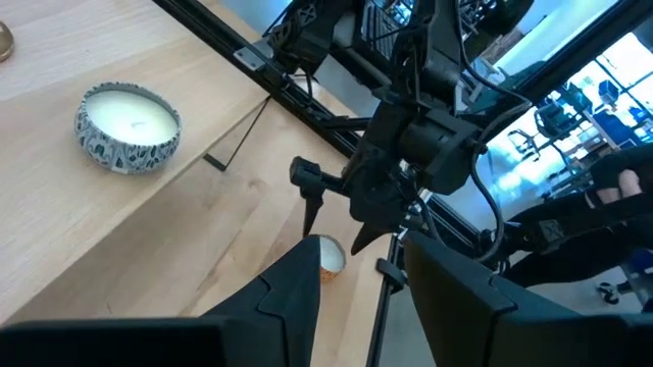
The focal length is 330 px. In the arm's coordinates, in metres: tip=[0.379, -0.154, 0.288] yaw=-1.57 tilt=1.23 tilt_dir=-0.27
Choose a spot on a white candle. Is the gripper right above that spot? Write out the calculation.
White candle: pixel (133, 118)
Spot straight below the gripper: (197, 358)
Offset right in the picture ≈ -0.095 m
Offset up in the picture ≈ 0.130 m
Picture right, in the arm's axes = (cos(yaw), sin(yaw)) = (cos(-1.57), sin(-1.57)) = (0.001, -1.000)
Picture up, in the arm's axes = (-sin(yaw), cos(yaw)) = (1.000, 0.001)
Move = offset right × picture right + offset up × picture up = -0.095 × (0.001, -1.000) + 0.130 × (1.000, 0.001) = (0.130, 0.095) m
New position = tip + move = (0.379, -0.154) + (0.130, 0.095) = (0.509, -0.059) m
Length of the move = √(0.130² + 0.095²) = 0.161 m
Lined up (within 0.02 m)? 0.161 ≥ 0.02, so no
